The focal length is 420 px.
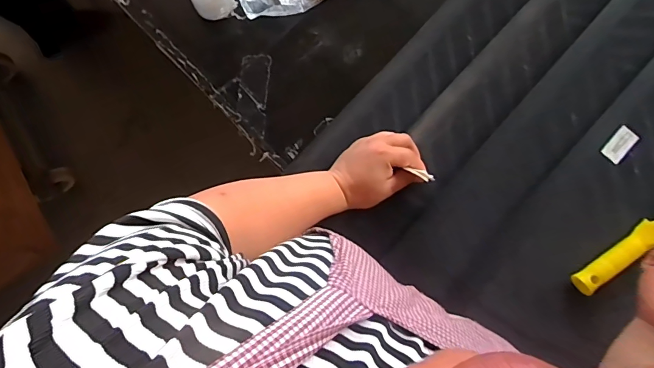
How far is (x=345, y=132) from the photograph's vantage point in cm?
60.6

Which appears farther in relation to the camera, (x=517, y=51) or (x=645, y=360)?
(x=517, y=51)

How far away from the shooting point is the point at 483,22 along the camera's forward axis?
2.091ft

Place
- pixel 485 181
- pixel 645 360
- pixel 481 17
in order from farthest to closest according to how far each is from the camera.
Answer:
1. pixel 481 17
2. pixel 485 181
3. pixel 645 360

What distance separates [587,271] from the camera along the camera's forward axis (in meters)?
0.53

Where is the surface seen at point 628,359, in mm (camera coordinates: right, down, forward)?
(304, 176, 454)

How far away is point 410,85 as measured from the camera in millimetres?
614

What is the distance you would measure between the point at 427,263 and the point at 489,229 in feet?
0.30

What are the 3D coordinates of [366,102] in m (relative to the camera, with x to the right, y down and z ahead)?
(0.057, -0.121, 0.615)

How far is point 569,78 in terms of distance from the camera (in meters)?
0.62

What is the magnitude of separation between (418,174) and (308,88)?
0.720 feet

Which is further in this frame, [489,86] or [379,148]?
[489,86]

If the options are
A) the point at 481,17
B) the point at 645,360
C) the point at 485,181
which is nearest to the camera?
the point at 645,360

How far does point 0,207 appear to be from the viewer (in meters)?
1.01

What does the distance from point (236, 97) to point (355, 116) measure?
0.587 feet

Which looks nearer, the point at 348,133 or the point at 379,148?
the point at 379,148

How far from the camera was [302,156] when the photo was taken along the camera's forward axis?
1.977ft

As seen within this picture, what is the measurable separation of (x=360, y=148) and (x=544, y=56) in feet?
1.06

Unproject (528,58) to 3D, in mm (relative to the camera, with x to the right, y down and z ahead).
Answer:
(297, -188, 626)

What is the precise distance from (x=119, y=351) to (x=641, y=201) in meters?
0.65

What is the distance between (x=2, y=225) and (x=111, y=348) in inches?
42.70

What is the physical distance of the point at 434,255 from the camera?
55.9 cm

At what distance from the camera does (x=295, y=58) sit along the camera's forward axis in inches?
24.91
